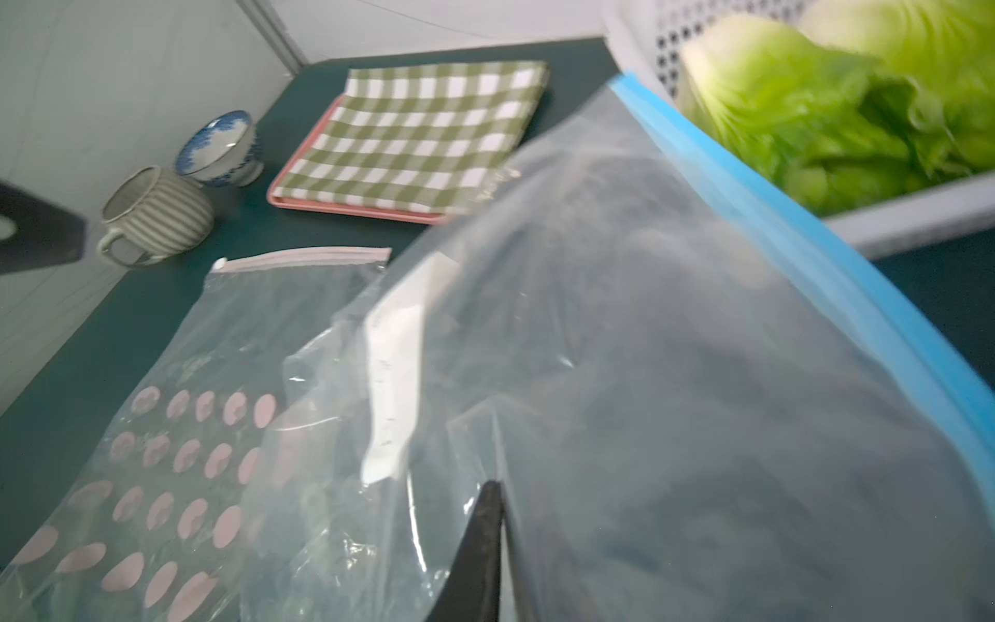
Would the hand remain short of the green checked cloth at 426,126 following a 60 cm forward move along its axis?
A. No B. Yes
A.
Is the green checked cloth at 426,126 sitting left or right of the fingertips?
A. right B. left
B.
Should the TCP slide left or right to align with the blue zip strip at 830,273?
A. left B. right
B.
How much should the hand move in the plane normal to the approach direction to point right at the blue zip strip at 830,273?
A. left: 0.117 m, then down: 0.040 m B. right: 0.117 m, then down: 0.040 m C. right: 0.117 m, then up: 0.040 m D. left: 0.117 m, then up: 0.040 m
C.
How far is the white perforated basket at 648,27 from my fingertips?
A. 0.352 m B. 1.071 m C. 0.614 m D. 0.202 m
A.
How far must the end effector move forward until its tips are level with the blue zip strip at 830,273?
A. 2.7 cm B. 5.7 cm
B.
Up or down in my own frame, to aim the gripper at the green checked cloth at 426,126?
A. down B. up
B.
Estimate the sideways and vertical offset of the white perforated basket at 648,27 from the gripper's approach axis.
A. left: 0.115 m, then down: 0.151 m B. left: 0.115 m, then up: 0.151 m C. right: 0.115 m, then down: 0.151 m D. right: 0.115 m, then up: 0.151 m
D.
